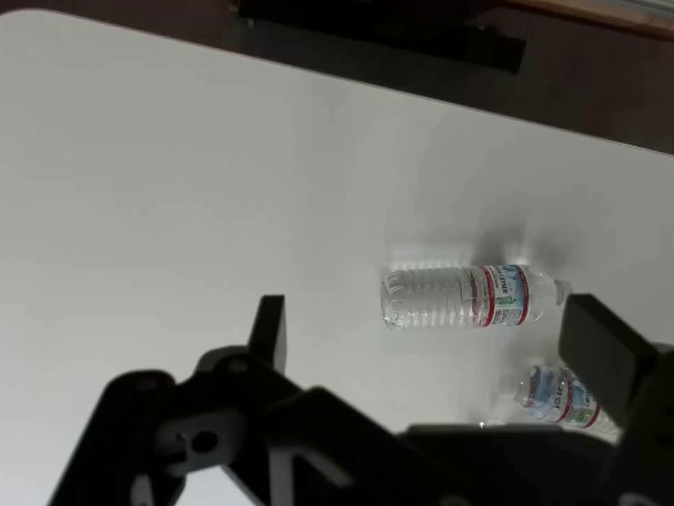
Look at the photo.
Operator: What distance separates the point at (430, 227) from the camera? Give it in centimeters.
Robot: 55.4 cm
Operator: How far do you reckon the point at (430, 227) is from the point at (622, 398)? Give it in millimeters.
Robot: 430 mm
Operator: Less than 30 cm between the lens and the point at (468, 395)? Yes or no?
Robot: No
